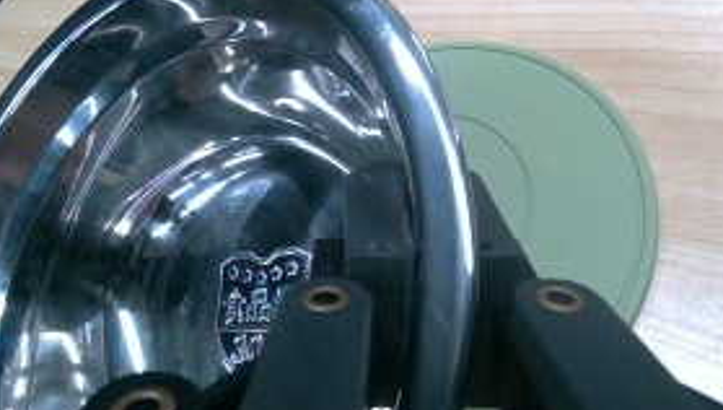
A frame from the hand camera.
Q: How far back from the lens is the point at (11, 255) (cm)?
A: The point at (11, 255) sits about 17.1 centimetres away.
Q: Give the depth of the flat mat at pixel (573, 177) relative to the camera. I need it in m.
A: The depth is 0.191 metres.
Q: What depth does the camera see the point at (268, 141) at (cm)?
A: Depth: 17.0 centimetres.
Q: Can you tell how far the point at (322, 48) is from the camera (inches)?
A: Roughly 5.2 inches.
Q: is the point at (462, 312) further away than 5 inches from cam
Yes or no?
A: No
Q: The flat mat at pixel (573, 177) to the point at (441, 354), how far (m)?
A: Approximately 0.135 metres.
